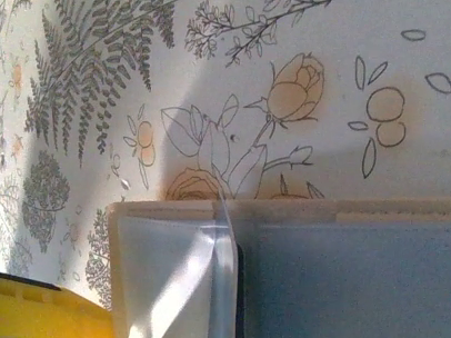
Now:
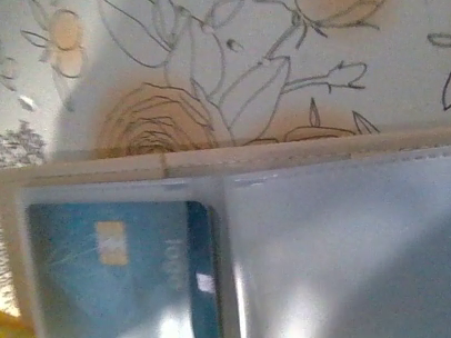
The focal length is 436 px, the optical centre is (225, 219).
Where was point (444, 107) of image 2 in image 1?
[364, 176]
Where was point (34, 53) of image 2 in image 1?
[129, 151]
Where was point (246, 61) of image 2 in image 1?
[241, 149]
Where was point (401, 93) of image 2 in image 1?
[335, 167]
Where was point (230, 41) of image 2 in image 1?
[232, 136]
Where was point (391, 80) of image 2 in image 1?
[328, 157]
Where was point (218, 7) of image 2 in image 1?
[224, 113]
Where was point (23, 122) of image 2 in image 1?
[123, 197]
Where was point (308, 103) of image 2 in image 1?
[279, 177]
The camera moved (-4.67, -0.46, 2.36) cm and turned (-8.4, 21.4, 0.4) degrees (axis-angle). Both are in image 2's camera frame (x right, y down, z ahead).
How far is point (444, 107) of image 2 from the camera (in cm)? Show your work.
Same point in image 1: (364, 176)
Lens distortion: small
Without the rotation = (364, 176) rotated by (8.4, -21.4, -0.4) degrees = (197, 112)
Disparity in x = 197 - 444 = -247 px
Pixels from centre = 197 - 225 = -28 px
Depth = (focal length × move right - pixels from centre × move ahead) / disparity = (436 × (-4.67) - (-28) × 2.36) / (-247) = (-2036.12 - (-66.08)) / (-247) = -1970.04 / (-247) = 8.0 cm
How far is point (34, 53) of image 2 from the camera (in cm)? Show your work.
Same point in image 1: (129, 151)
Lens distortion: small
Without the rotation = (129, 151) rotated by (8.4, -21.4, -0.4) degrees = (-77, 65)
Disparity in x = -77 - 34 = -111 px
Pixels from centre = -77 - 225 = -302 px
Depth = (focal length × move right - pixels from centre × move ahead) / disparity = (436 × (-4.67) - (-302) × 2.36) / (-111) = (-2036.12 - (-712.72)) / (-111) = -1323.4 / (-111) = 11.9 cm
